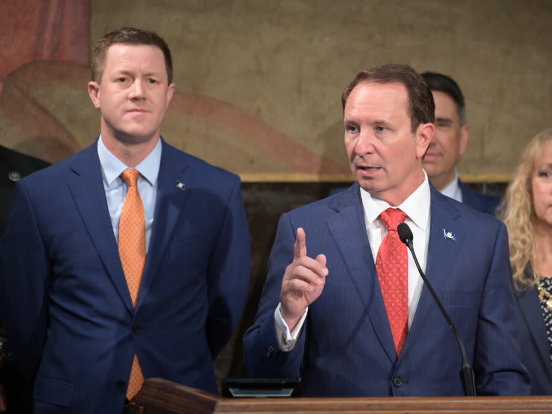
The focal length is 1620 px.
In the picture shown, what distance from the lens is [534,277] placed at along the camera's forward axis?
6556mm

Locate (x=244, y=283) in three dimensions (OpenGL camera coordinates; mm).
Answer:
(-124, -301, -6375)

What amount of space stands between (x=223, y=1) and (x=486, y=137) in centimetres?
159

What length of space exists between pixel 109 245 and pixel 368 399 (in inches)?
88.4

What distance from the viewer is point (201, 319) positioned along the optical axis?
6.09 meters

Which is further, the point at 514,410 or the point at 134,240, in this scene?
the point at 134,240

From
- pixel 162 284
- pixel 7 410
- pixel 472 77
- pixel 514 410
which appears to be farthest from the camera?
pixel 472 77

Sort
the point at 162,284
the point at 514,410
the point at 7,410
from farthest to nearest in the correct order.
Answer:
the point at 7,410
the point at 162,284
the point at 514,410

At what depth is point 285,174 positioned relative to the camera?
8.30 m

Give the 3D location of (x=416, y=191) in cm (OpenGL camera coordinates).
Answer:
(46, 5, -530)

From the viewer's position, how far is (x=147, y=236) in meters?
6.02

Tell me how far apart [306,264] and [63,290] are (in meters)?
1.72

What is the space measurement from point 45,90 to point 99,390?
2637mm

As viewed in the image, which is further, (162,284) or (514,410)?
(162,284)

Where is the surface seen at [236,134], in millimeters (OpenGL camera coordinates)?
(-201, 371, -8250)

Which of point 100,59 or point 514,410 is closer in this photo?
point 514,410

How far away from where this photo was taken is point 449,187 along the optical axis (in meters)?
8.04

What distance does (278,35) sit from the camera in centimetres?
827

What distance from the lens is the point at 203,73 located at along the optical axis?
820 centimetres

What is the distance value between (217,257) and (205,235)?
143 mm

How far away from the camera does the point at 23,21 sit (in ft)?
26.1

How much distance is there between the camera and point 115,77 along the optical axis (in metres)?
6.11

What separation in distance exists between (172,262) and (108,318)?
1.13ft
